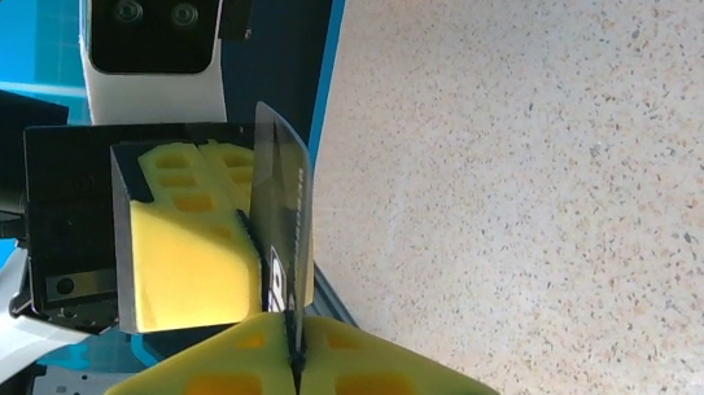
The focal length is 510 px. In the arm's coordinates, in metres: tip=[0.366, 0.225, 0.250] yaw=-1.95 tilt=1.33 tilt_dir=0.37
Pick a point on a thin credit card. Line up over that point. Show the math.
Thin credit card: pixel (281, 179)
Where the gripper would land: right of the image
Gap right in the image ≈ 0.011 m, ignoring height (the point only appears left of the landing spot because of the viewpoint)
Gap up in the image ≈ 0.027 m
Image right, in the arm's axes = (cos(yaw), sin(yaw)) = (cos(-1.95), sin(-1.95)) = (-0.370, -0.929)
Image up, in the arm's axes = (-sin(yaw), cos(yaw)) = (0.929, -0.370)
Move = gap right × image right + gap up × image up = 0.011 × (-0.370, -0.929) + 0.027 × (0.929, -0.370) = (0.021, -0.020) m
New position = tip + move = (0.366, 0.225) + (0.021, -0.020) = (0.387, 0.205) m
Distance to move = √(0.021² + (-0.020)²) = 0.029 m
Lined up before moving (within 0.02 m)? 0.029 ≥ 0.02, so no
